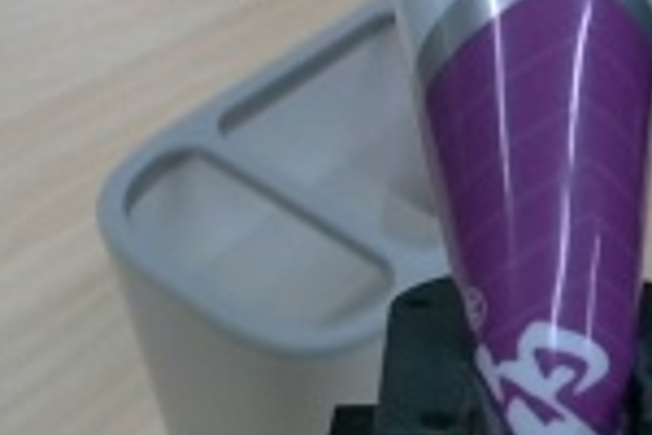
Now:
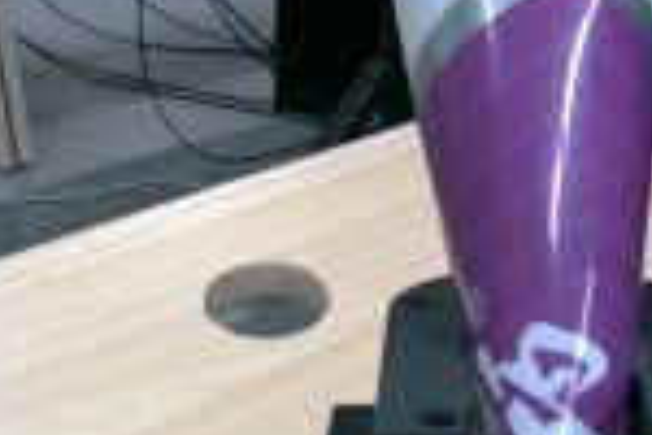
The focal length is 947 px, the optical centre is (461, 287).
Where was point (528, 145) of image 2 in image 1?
moved
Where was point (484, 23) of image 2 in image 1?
moved
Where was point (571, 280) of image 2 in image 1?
moved
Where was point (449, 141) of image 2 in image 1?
on the gripper
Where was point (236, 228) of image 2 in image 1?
out of view
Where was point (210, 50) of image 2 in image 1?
out of view
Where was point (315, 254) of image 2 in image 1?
out of view
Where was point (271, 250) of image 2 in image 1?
out of view
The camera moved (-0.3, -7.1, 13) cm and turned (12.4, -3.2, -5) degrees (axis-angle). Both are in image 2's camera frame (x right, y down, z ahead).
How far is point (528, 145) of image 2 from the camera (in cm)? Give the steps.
Same point in image 1: it moved, so can't triangulate
Depth by eye ≈ 8.8 cm
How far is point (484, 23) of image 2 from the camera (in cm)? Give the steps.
Same point in image 1: it moved, so can't triangulate
Depth by eye ≈ 8.9 cm
